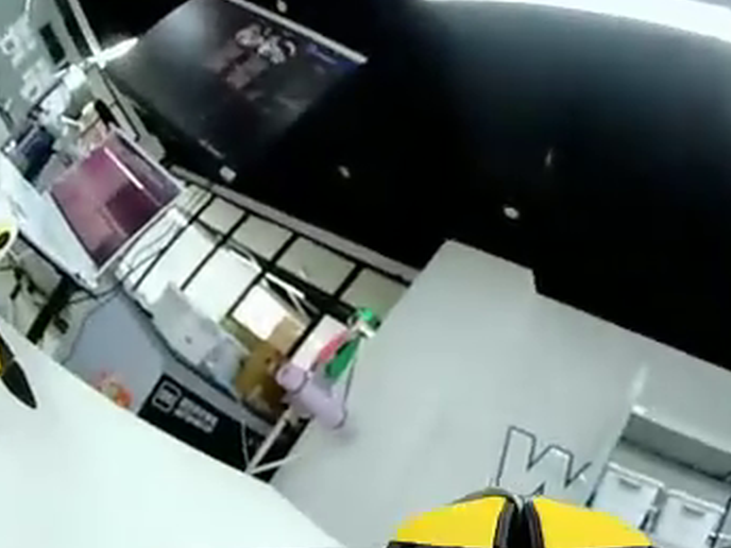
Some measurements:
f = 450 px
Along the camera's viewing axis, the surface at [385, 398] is 110in out.
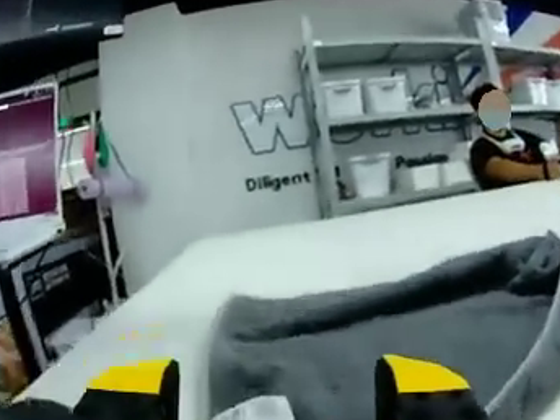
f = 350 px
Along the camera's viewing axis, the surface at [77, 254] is 85in out.
